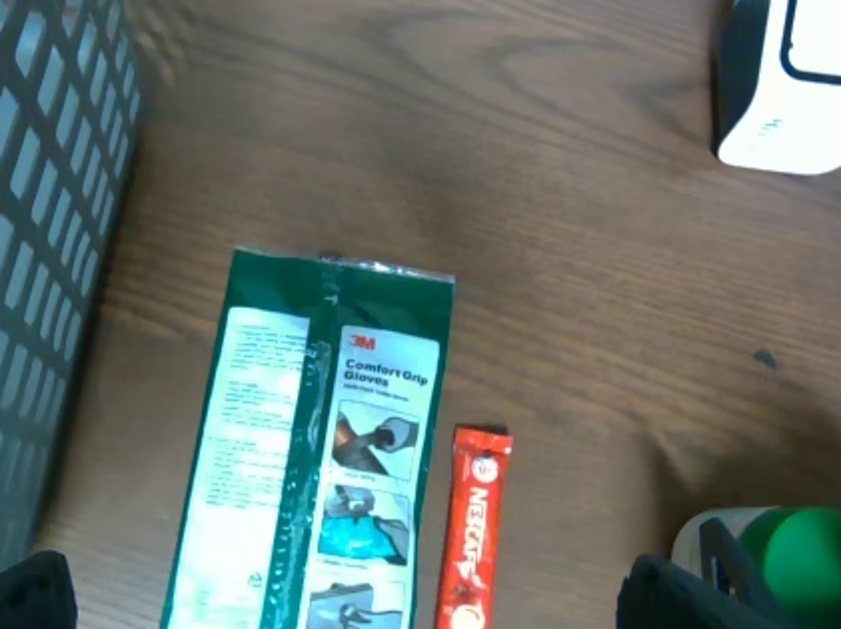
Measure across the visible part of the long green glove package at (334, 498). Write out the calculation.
Real span ≈ 12.9 cm
Endpoints: (190, 482), (418, 508)
Span in the image = sqrt((418 - 190)^2 + (508 - 482)^2) = 229 px
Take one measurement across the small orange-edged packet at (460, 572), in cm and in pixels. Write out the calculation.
Real span ≈ 2.9 cm
Endpoints: (441, 571), (493, 576)
Span in the image = sqrt((493 - 441)^2 + (576 - 571)^2) = 52 px
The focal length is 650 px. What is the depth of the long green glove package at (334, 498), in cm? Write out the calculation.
Depth = focal length * real span / span in the image = 650 * 12.9 / 229 = 36.6 cm
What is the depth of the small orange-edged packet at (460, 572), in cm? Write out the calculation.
Depth = focal length * real span / span in the image = 650 * 2.9 / 52 = 36.2 cm
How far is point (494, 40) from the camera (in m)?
0.460
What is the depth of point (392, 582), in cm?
35.1
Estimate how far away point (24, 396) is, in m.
0.283
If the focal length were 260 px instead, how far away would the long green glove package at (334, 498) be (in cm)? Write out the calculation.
Depth = focal length * real span / span in the image = 260 * 12.9 / 229 = 14.6 cm
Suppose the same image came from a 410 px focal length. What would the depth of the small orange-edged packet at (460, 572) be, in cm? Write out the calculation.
Depth = focal length * real span / span in the image = 410 * 2.9 / 52 = 22.9 cm
